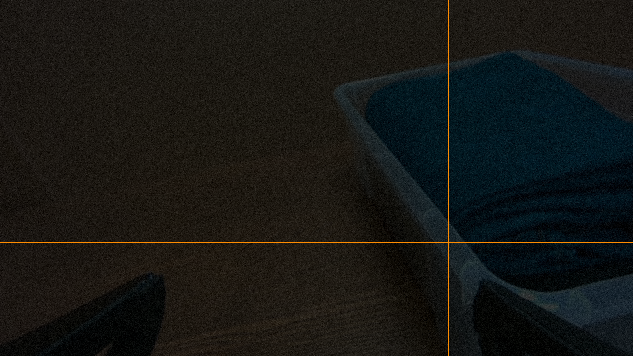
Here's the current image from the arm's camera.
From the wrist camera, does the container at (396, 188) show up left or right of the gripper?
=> Hmm, right.
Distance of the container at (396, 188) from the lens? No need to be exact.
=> 9 inches, roughly.
